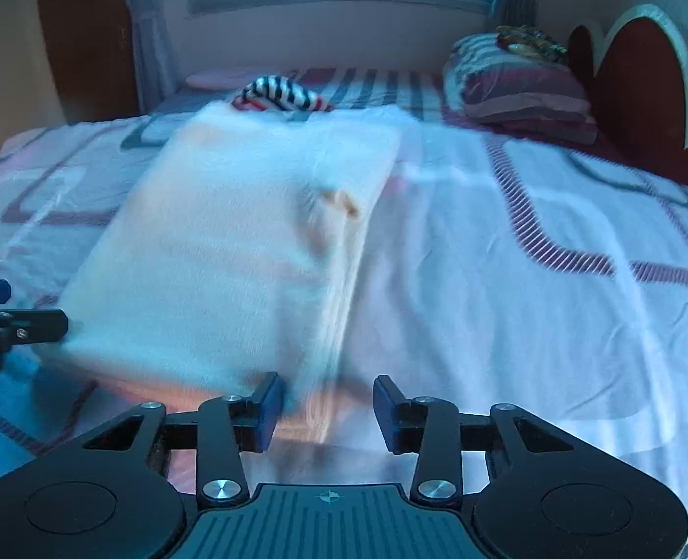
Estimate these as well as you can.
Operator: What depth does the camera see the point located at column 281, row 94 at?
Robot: 83.6 cm
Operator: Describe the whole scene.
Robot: A bed covered with a light patterned sheet fills most of the view, with a folded pale cloth lying on it to the left. Striped bedding and a stack of pillows or folded fabric are at the back, near a dark reddish headboard with a pale edge on the right. Black gripper fingers reach in from the bottom, and part of another dark device shows at the left edge.
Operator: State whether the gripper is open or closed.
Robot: It is open.
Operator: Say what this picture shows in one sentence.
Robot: A black gripper is in front of a folded, pale cloth lying on a bed with a patterned sheet.
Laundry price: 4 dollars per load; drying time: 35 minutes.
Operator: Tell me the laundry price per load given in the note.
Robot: The laundry price is 4 dollars per load.
